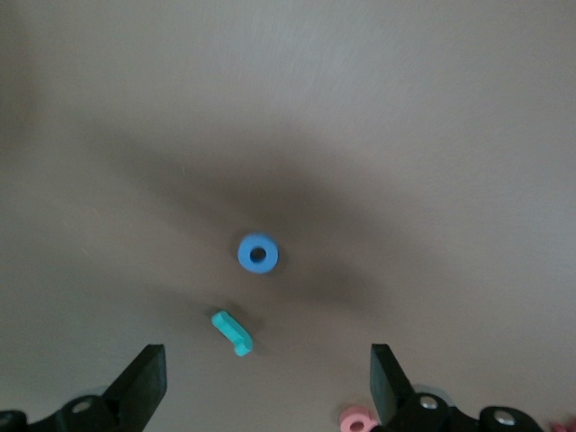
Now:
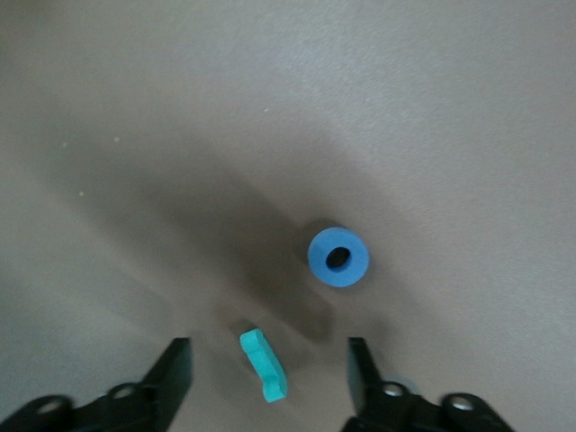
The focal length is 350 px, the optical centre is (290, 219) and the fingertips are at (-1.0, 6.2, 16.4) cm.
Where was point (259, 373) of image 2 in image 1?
[229, 339]
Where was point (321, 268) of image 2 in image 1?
[248, 263]
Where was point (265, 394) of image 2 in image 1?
[237, 351]
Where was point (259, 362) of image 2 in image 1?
[228, 332]
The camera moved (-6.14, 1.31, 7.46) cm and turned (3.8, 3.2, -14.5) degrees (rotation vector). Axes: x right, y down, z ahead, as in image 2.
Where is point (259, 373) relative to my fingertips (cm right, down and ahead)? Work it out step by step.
Match in image 1: (229, 339)
Lens distortion: small
Corrected for the turn = (229, 339) rotated by (-3.8, -3.2, 14.5) degrees = (175, 345)
Parallax in x = 175 − 259 = -84 px
Pixels from centre = 175 − 290 = -115 px
Depth = (focal length × move right − pixels from centre × move ahead) / parallax = (350 × (-6.14) − (-115) × 7.46) / (-84) = (-2149 − (-857.9)) / (-84) = -1291.1 / (-84) = 15.4 cm
Right of the camera = (x − centre x) × depth / focal length = (259 − 290) × 15.4 / 350 = -1.4 cm
Down from the camera = (y − centre y) × depth / focal length = (373 − 219) × 15.4 / 350 = 6.8 cm
From the fingertips = (right, down, depth) − fingertips = (-1.4, 6.8, 15.4) − (-1.0, 6.2, 16.4) = (-0.4, 0.6, -1.0) cm
Would closing now pinch that exact spot? yes
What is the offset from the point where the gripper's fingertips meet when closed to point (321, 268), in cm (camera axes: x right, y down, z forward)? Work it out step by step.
Match in image 1: (248, 263)
Lens distortion: small
Corrected for the turn = (248, 263) rotated by (-3.8, -3.2, 14.5) degrees = (215, 272)
Parallax in x = 215 − 321 = -106 px
Pixels from centre = 215 − 290 = -75 px
Depth = (focal length × move right − pixels from centre × move ahead) / parallax = (350 × (-6.14) − (-75) × 7.46) / (-106) = (-2149 − (-559.5)) / (-106) = -1589.5 / (-106) = 15.0 cm
Right of the camera = (x − centre x) × depth / focal length = (321 − 290) × 15.0 / 350 = 1.3 cm
Down from the camera = (y − centre y) × depth / focal length = (268 − 219) × 15.0 / 350 = 2.1 cm
From the fingertips = (right, down, depth) − fingertips = (1.3, 2.1, 15.0) − (-1.0, 6.2, 16.4) = (2.3, -4.1, -1.4) cm
Would closing now pinch that exact spot? no
